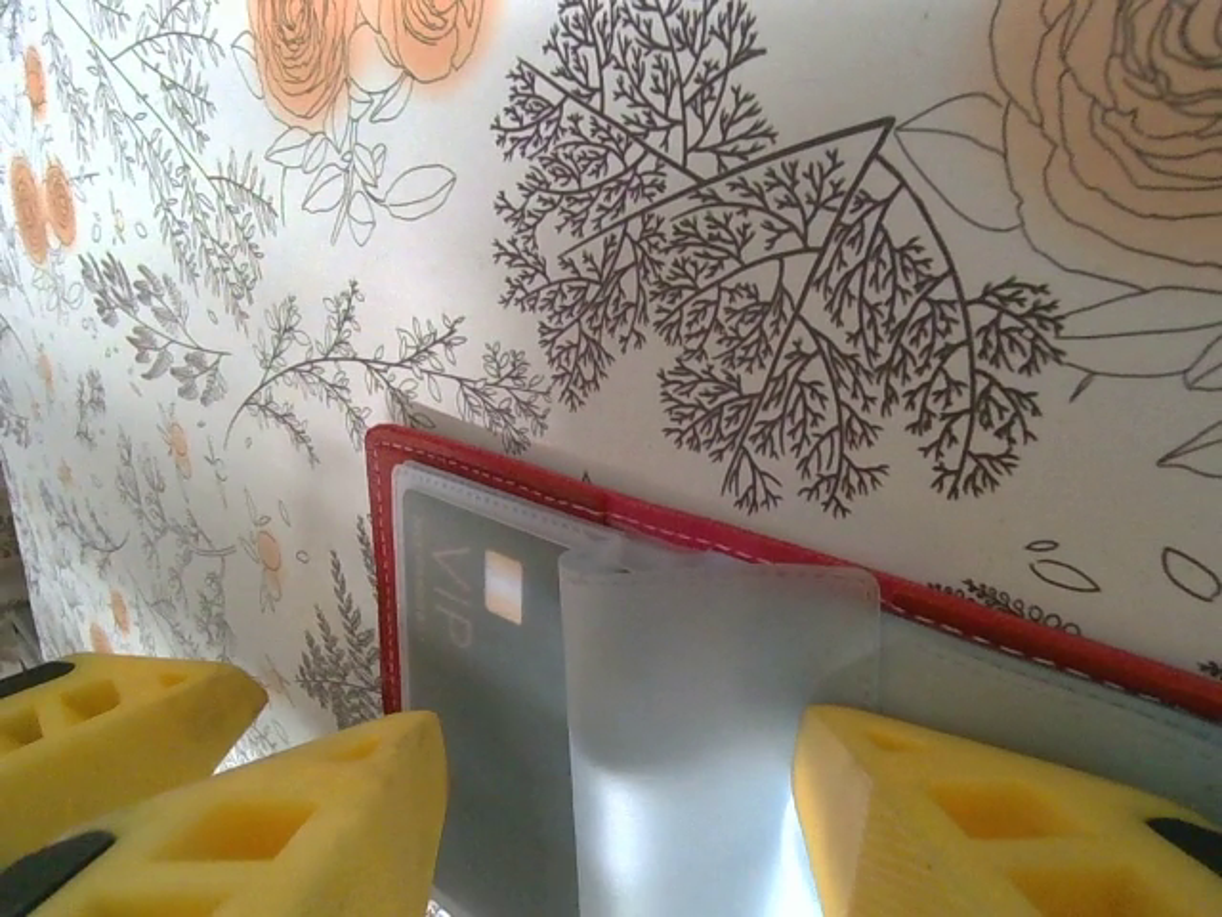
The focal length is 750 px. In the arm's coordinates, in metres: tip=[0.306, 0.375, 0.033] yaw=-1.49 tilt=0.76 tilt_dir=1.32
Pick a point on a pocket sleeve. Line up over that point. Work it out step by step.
Pocket sleeve: at (716, 709)
Where the gripper would land: (639, 733)
Gap right in the picture: about 0.008 m
Gap up in the picture: about 0.004 m
Picture right, in the arm's axes = (cos(yaw), sin(yaw)) = (cos(-1.49), sin(-1.49)) = (0.081, -0.997)
Picture up, in the arm's axes = (-sin(yaw), cos(yaw)) = (0.997, 0.081)
Move = gap right * picture right + gap up * picture up = 0.008 * (0.081, -0.997) + 0.004 * (0.997, 0.081) = (0.005, -0.008) m
Goal = tip + move = (0.306, 0.375) + (0.005, -0.008) = (0.311, 0.367) m
Length of the move = sqrt(0.005^2 + (-0.008)^2) = 0.009 m
Lined up before the move (within 0.02 m)? 0.009 < 0.02, so yes
